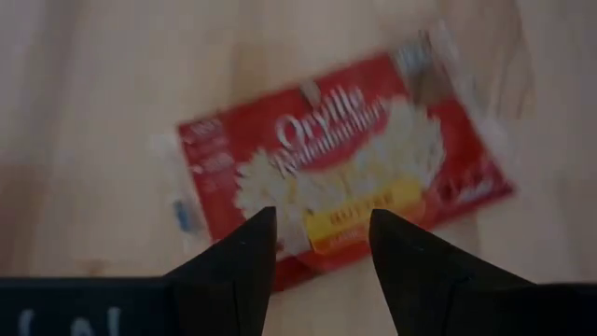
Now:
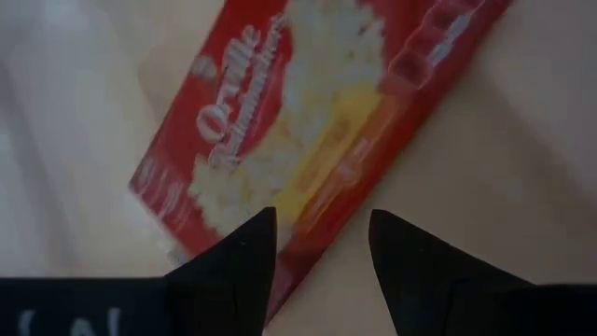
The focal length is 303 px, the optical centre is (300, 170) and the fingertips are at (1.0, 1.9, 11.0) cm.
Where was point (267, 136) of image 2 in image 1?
[327, 171]
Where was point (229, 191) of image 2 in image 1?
[274, 190]
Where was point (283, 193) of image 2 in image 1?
[316, 217]
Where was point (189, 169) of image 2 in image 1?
[248, 152]
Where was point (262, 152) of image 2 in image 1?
[317, 179]
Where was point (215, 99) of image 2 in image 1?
[302, 117]
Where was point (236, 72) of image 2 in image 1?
[331, 112]
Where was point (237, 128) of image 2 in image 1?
[307, 150]
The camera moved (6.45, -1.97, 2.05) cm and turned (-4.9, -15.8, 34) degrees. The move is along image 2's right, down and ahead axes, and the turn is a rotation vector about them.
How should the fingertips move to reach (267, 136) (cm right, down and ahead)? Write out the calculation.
Match in image 1: (327, 171)
Lens distortion: small
Corrected for the turn = (327, 171) rotated by (4.9, 15.8, -34) degrees = (399, 104)
Shift in x = 399 - 267 = 132 px
Pixels from centre = 399 - 300 = 99 px
Depth = (focal length * move right - pixels from centre * move ahead) / shift = (303 * 6.45 - 99 * 2.05) / 132 = (1954.35 - 202.95) / 132 = 1751.4 / 132 = 13.3 cm
Right of the camera = (x - centre x) * depth / focal length = (267 - 300) * 13.3 / 303 = -1.4 cm
Down from the camera = (y - centre y) * depth / focal length = (136 - 170) * 13.3 / 303 = -1.5 cm
Offset = (right, down, depth) - fingertips = (-1.4, -1.5, 13.3) - (1.0, 1.9, 11.0) = (-2.4, -3.4, 2.3) cm
Between the fingers? no
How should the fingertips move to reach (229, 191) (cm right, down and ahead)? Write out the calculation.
Match in image 1: (274, 190)
Lens distortion: small
Corrected for the turn = (274, 190) rotated by (4.9, 15.8, -34) degrees = (362, 152)
Shift in x = 362 - 229 = 133 px
Pixels from centre = 362 - 300 = 62 px
Depth = (focal length * move right - pixels from centre * move ahead) / shift = (303 * 6.45 - 62 * 2.05) / 133 = (1954.35 - 127.1) / 133 = 1827.25 / 133 = 13.7 cm
Right of the camera = (x - centre x) * depth / focal length = (229 - 300) * 13.7 / 303 = -3.2 cm
Down from the camera = (y - centre y) * depth / focal length = (191 - 170) * 13.7 / 303 = 0.9 cm
Offset = (right, down, depth) - fingertips = (-3.2, 0.9, 13.7) - (1.0, 1.9, 11.0) = (-4.2, -1.0, 2.7) cm
Between the fingers? no
